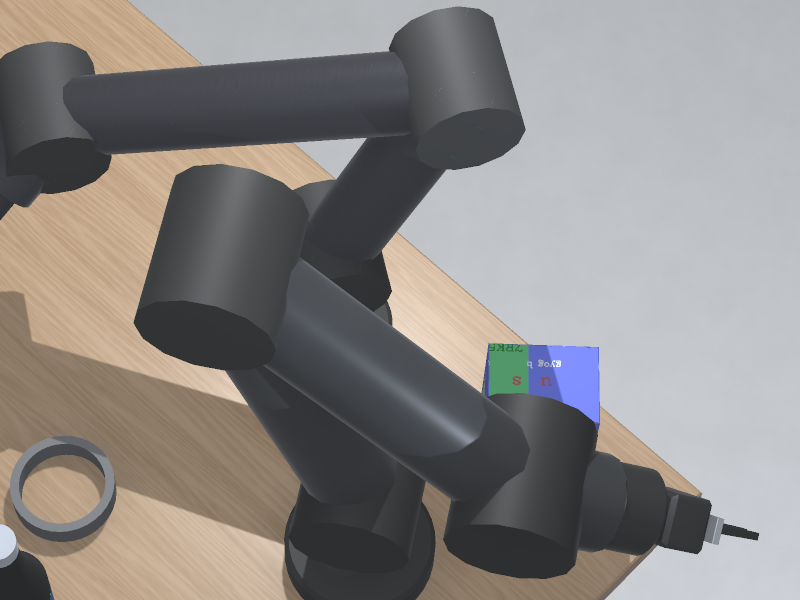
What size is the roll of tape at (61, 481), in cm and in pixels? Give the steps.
Physical size ≈ 9.5 cm
Edges: (50, 438), (76, 539)
Size in pixels = √((76 - 50)² + (539 - 438)²) = 104 px
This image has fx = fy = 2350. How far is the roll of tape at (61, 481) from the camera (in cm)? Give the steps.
Depth = focal length × physical size / size in pixels = 2350 × 9.5 / 104 = 214.7 cm
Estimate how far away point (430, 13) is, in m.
1.818
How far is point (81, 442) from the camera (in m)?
2.093
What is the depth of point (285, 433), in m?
1.782
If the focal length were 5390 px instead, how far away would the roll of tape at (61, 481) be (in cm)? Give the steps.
Depth = focal length × physical size / size in pixels = 5390 × 9.5 / 104 = 492.4 cm
